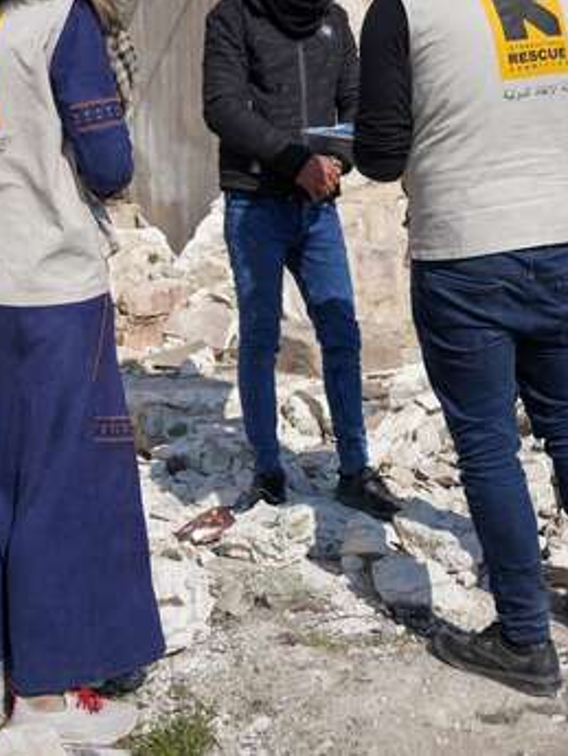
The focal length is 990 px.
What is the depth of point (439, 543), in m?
2.969
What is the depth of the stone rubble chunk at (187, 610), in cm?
263.5
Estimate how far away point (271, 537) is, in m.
3.021
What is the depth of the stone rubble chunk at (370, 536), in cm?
292.8
